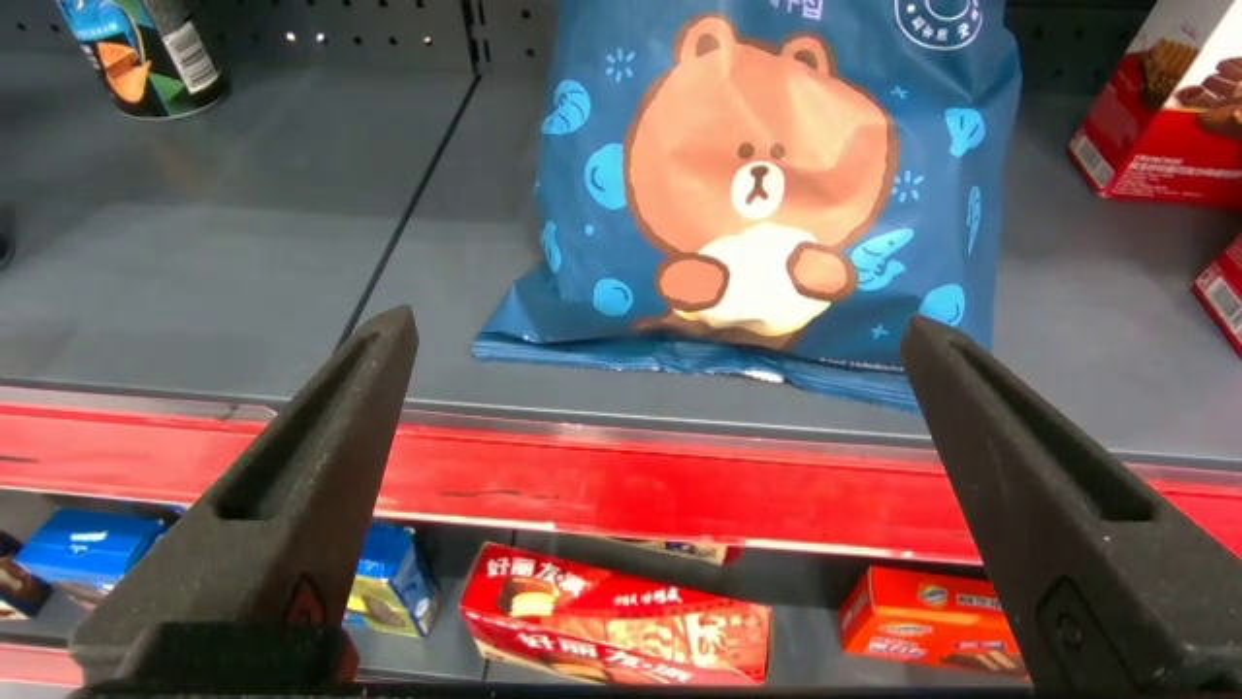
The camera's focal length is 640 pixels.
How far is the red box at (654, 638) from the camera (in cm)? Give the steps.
Real size ≈ 21.7 cm
Opposite edges: (465, 595), (766, 664)
Size in the image = √((766 - 465)² + (664 - 595)²) = 309 px
Distance = focal length × real size / size in the image = 640 × 21.7 / 309 = 44.9 cm
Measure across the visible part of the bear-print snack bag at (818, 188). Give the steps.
Real size ≈ 14.2 cm
Opposite edges: (541, 156), (1000, 210)
Size in the image = √((1000 - 541)² + (210 - 156)²) = 462 px
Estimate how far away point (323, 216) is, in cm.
30.1
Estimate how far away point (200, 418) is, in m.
0.23
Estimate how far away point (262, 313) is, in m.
0.26
